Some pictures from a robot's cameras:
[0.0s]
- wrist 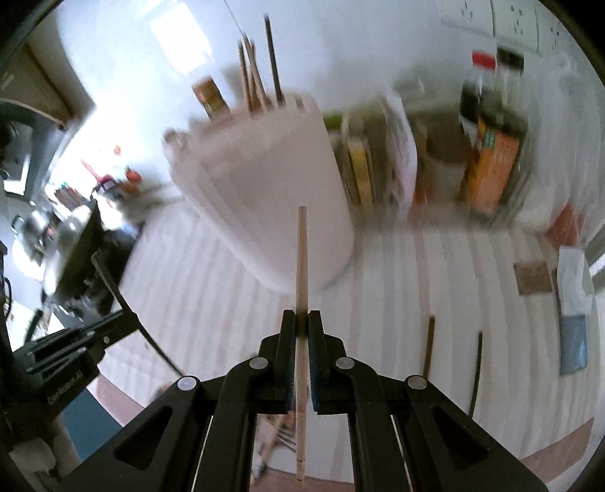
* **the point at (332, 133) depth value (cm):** 24.6
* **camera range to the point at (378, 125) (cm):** 24.1
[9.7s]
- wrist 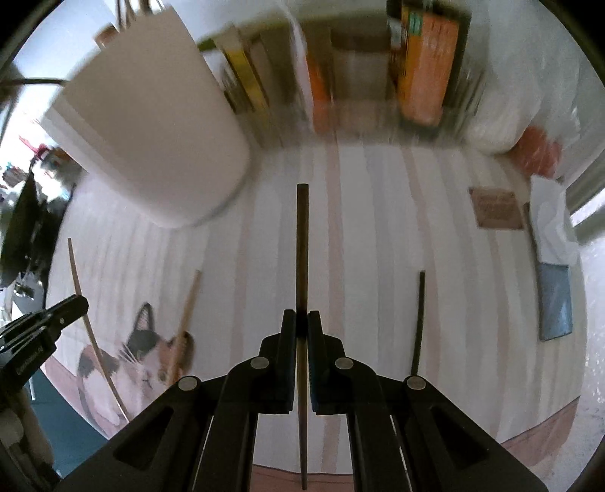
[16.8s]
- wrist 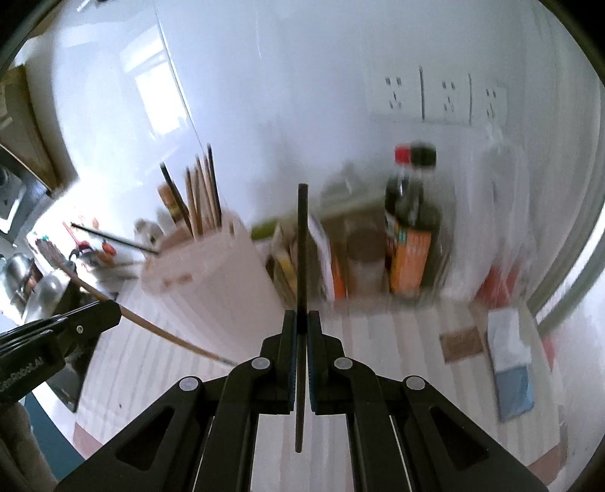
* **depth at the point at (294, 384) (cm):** 7.5
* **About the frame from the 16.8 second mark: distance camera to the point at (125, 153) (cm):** 29.6
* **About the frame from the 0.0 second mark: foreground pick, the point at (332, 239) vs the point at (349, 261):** point at (332, 239)
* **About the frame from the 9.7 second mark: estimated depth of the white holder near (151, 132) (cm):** 12.0
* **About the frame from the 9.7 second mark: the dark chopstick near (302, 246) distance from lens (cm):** 10.8
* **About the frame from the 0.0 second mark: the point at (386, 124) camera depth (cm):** 21.5
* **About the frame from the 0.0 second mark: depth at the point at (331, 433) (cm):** 19.6
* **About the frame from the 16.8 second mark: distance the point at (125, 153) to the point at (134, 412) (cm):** 46.3
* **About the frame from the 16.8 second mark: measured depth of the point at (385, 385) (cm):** 7.0
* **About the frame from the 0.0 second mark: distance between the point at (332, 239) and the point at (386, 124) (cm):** 14.3
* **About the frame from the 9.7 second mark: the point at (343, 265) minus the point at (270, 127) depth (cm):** -5.0
